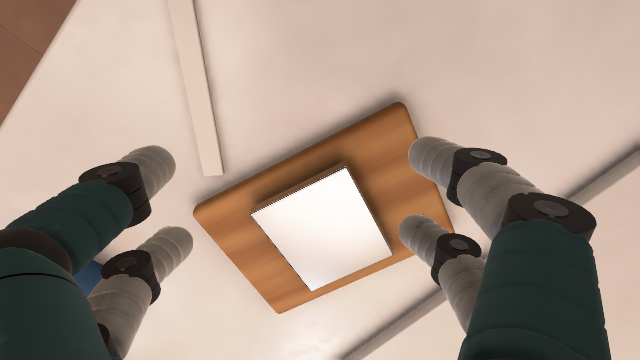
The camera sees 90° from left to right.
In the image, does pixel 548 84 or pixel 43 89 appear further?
pixel 548 84

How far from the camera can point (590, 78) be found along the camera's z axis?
0.307 meters

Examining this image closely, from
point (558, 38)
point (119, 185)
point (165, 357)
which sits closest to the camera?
point (119, 185)

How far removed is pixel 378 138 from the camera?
0.969ft

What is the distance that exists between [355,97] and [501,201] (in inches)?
8.98

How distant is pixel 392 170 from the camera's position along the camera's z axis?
312 mm

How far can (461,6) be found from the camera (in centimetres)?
27.0

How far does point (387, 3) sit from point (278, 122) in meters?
0.136

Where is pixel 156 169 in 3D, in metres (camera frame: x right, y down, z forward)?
(-0.056, -0.004, 0.111)

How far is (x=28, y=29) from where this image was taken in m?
1.012

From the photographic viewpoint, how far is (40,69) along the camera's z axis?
0.872ft

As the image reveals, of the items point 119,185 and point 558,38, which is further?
point 558,38

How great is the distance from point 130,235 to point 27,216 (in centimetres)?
30.4

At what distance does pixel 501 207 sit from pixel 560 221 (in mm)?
14

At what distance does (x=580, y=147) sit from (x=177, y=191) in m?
0.420

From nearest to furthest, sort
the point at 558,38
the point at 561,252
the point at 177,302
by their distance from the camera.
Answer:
the point at 561,252 < the point at 558,38 < the point at 177,302

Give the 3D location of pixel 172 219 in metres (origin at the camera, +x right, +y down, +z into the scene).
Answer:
(-0.155, 0.041, 0.340)

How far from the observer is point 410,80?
29.4 cm

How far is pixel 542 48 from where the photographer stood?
0.953ft

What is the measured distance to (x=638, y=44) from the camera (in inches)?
11.65

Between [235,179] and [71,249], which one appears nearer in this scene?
[71,249]

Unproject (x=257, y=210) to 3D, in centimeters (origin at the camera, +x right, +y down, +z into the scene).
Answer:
(-5.7, 2.8, 29.5)

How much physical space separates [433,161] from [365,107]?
196 millimetres
